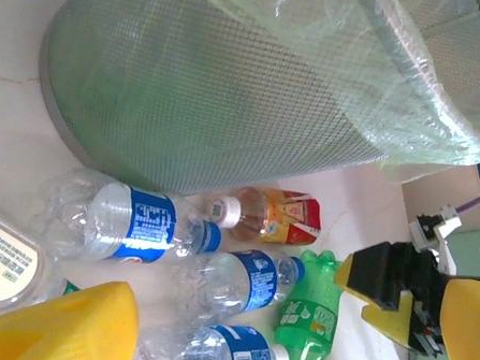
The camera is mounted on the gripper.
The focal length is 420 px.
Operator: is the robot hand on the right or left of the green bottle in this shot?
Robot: left
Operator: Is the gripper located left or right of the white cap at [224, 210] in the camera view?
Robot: right
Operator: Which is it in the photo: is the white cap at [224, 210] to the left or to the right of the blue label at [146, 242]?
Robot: right
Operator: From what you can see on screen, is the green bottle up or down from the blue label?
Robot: down
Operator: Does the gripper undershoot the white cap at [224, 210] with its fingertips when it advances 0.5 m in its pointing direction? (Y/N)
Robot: N
